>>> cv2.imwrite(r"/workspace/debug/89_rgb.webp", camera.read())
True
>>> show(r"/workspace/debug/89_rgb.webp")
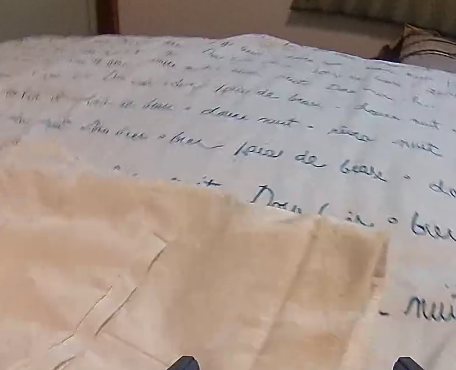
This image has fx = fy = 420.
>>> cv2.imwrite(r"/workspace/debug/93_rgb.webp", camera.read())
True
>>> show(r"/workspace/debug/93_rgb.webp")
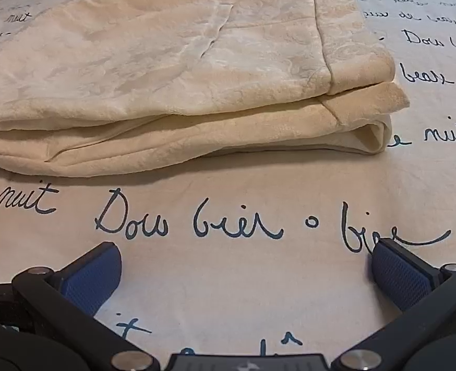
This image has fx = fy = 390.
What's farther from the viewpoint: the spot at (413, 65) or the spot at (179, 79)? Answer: spot at (413, 65)
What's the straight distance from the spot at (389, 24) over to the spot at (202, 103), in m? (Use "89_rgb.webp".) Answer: 1.09
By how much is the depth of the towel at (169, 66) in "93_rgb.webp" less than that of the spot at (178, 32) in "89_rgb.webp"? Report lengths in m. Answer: 1.40
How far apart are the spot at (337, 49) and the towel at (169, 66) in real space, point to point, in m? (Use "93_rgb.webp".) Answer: 0.09
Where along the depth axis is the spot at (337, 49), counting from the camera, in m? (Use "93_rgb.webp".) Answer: 0.19
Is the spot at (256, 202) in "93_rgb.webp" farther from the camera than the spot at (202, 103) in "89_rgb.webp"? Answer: No.
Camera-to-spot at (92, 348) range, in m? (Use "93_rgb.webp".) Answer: 0.06
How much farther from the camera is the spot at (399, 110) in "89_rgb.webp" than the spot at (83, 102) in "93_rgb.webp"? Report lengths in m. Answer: 0.25
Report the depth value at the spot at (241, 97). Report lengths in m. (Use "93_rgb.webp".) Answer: 0.18
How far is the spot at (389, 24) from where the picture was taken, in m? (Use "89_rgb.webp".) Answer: 1.28
